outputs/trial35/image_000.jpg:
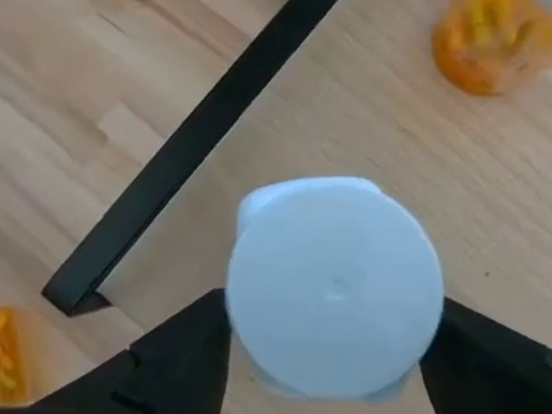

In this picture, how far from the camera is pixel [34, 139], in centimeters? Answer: 32.6 cm
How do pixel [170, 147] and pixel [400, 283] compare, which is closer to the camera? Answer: pixel [400, 283]
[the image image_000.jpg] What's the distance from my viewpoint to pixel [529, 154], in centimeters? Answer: 17.8 cm
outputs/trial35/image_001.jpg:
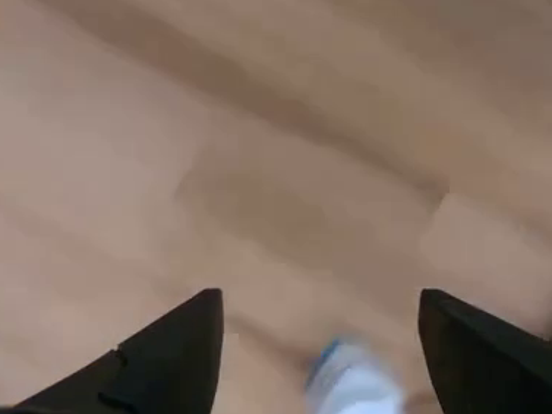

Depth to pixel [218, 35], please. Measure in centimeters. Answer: 29.9 cm
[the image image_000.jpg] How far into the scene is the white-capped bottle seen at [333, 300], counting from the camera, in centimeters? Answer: 8.1 cm
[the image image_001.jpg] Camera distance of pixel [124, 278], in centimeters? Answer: 29.9 cm
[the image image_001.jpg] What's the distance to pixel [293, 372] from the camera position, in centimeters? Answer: 30.4 cm
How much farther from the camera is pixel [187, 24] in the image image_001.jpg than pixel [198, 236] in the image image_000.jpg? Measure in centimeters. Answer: 12.9 cm
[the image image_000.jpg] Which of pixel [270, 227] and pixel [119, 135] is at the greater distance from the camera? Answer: pixel [119, 135]
